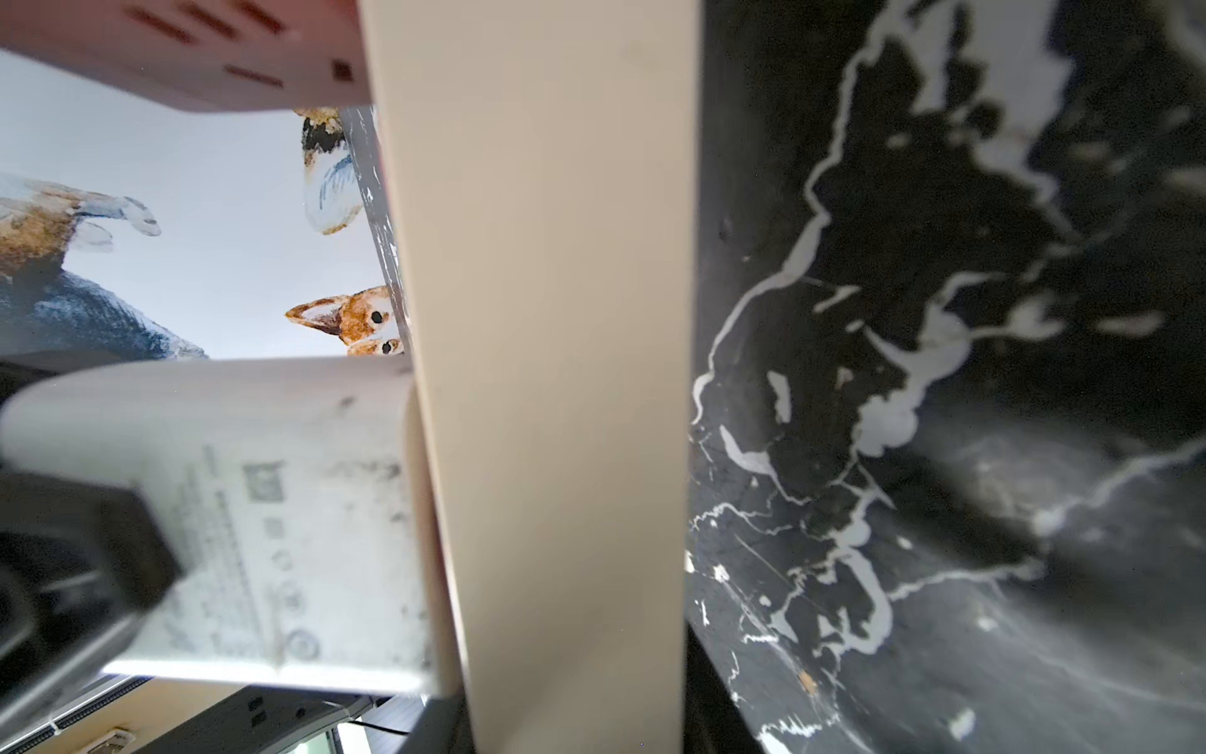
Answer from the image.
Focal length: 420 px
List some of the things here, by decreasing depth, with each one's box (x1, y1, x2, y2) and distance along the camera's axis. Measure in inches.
dog picture: [285, 286, 405, 356], 20.7 in
dog picture: [295, 107, 362, 235], 17.0 in

